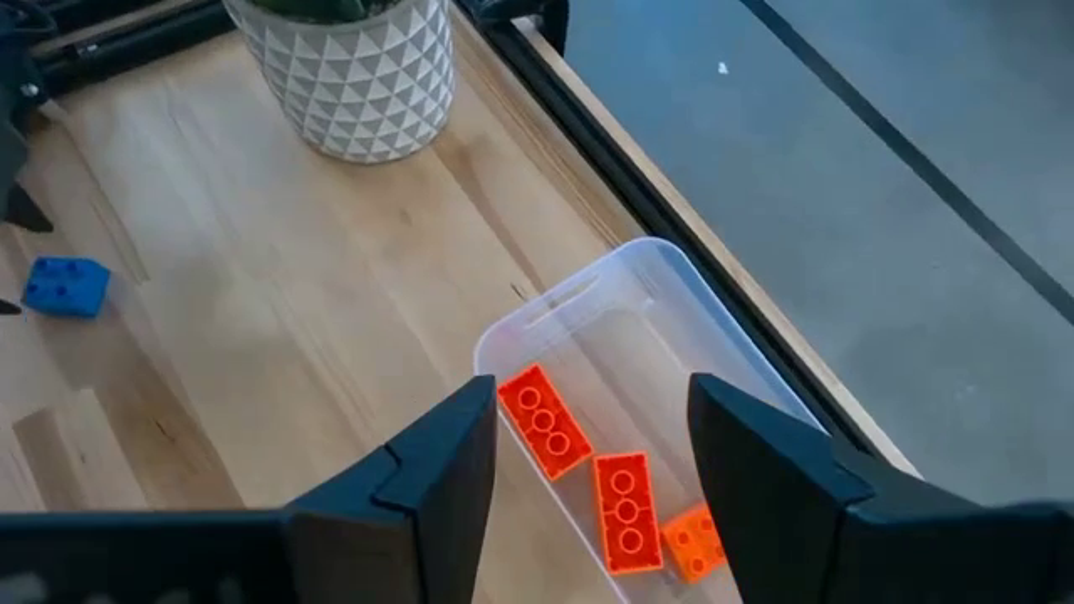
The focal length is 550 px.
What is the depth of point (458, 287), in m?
0.393
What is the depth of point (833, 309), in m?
1.385
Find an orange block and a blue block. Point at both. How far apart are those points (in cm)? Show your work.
Orange block: pixel (546, 425), depth ~ 33.9 cm
Blue block: pixel (69, 279), depth ~ 33.9 cm
Offset across the image ~ 31.4 cm
Depth offset = 33.9 - 33.9 = 0.0 cm
Total distance = sqrt(offset across the image**2 + depth offset**2) = sqrt(31.4**2 + 0.0**2) = 31.4 cm
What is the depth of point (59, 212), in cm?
38.0
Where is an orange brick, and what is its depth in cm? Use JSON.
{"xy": [692, 537], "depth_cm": 32.0}
